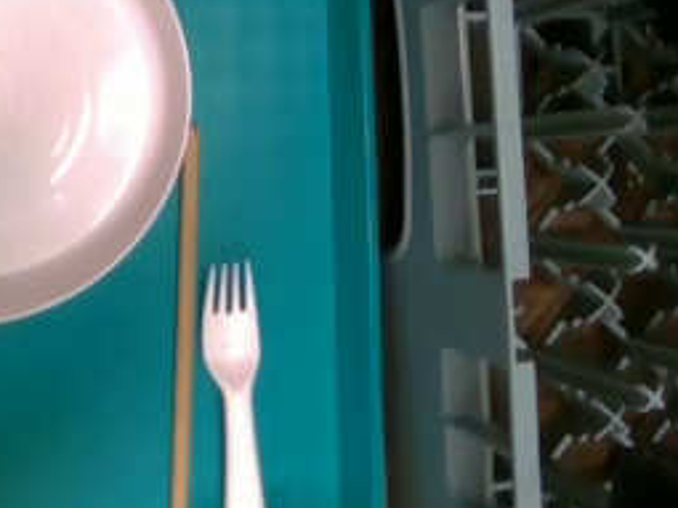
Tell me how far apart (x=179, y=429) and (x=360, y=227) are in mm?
118

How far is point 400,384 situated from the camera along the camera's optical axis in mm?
392

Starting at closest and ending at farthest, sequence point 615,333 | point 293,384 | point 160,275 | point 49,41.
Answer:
point 49,41
point 160,275
point 293,384
point 615,333

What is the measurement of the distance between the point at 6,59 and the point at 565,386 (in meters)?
0.29

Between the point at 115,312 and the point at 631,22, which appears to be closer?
the point at 115,312

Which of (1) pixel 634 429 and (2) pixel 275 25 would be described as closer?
(2) pixel 275 25

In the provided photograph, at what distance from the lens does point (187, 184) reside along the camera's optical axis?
14.49 inches

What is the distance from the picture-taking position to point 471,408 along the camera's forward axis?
355 mm

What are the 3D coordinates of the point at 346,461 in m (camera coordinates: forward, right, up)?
(0.404, 0.002, -0.092)

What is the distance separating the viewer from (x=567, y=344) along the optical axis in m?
0.43

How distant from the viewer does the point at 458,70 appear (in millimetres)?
342

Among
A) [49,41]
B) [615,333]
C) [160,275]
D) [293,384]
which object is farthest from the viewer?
[615,333]

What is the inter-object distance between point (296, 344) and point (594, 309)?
0.444 ft

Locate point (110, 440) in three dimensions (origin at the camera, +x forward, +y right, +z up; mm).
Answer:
(370, -99, -80)

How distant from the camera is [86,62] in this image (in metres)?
0.35

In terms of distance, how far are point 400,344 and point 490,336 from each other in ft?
0.22

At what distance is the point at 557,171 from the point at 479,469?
148mm

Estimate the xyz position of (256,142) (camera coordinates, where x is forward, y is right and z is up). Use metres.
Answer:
(0.380, -0.037, 0.050)

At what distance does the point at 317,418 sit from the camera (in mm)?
401

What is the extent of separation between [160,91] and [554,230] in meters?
0.20

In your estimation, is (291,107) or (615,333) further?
(615,333)

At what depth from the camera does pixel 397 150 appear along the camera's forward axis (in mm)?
380

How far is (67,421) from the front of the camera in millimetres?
363
